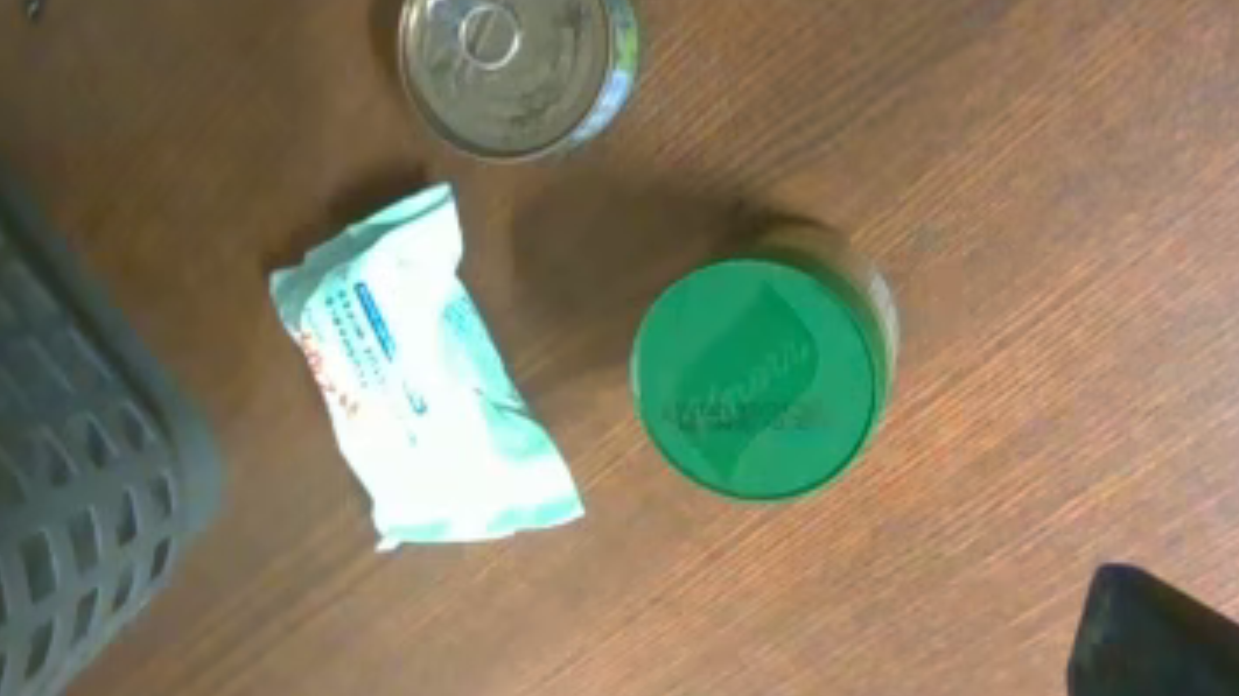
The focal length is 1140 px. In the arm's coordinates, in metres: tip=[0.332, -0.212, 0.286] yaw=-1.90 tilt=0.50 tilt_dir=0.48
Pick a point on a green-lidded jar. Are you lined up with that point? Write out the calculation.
Green-lidded jar: at (768, 334)
Spot straight below the gripper: (813, 270)
Gap right in the picture ≈ -0.010 m
Gap up in the picture ≈ -0.016 m
Picture right, in the arm's axes = (cos(yaw), sin(yaw)) = (cos(-1.90), sin(-1.90)) = (-0.323, -0.946)
Picture up, in the arm's axes = (-sin(yaw), cos(yaw)) = (0.946, -0.323)
Move = gap right · picture right + gap up · picture up = -0.010 · (-0.323, -0.946) + (-0.016) · (0.946, -0.323) = (-0.012, 0.015) m
Goal = tip + move = (0.332, -0.212) + (-0.012, 0.015) = (0.320, -0.197) m
Length of the move = √((-0.012)² + 0.015²) = 0.019 m
Lined up (within 0.02 m)? 0.019 < 0.02, so yes
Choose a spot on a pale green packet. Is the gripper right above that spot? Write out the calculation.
Pale green packet: at (439, 438)
Spot straight below the gripper: (813, 270)
Gap right in the picture ≈ -0.125 m
Gap up in the picture ≈ -0.070 m
Picture right, in the arm's axes = (cos(yaw), sin(yaw)) = (cos(-1.90), sin(-1.90)) = (-0.323, -0.946)
Picture up, in the arm's axes = (-sin(yaw), cos(yaw)) = (0.946, -0.323)
Move = gap right · picture right + gap up · picture up = -0.125 · (-0.323, -0.946) + (-0.070) · (0.946, -0.323) = (-0.026, 0.141) m
Goal = tip + move = (0.332, -0.212) + (-0.026, 0.141) = (0.306, -0.071) m
Length of the move = √((-0.026)² + 0.141²) = 0.143 m
Lined up (within 0.02 m)? 0.143 ≥ 0.02, so no
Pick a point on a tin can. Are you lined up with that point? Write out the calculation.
Tin can: at (519, 22)
Spot straight below the gripper: (813, 270)
Gap right in the picture ≈ -0.099 m
Gap up in the picture ≈ 0.069 m
Picture right, in the arm's axes = (cos(yaw), sin(yaw)) = (cos(-1.90), sin(-1.90)) = (-0.323, -0.946)
Picture up, in the arm's axes = (-sin(yaw), cos(yaw)) = (0.946, -0.323)
Move = gap right · picture right + gap up · picture up = -0.099 · (-0.323, -0.946) + 0.069 · (0.946, -0.323) = (0.097, 0.071) m
Goal = tip + move = (0.332, -0.212) + (0.097, 0.071) = (0.429, -0.141) m
Length of the move = √(0.097² + 0.071²) = 0.120 m
Lined up (within 0.02 m)? 0.120 ≥ 0.02, so no
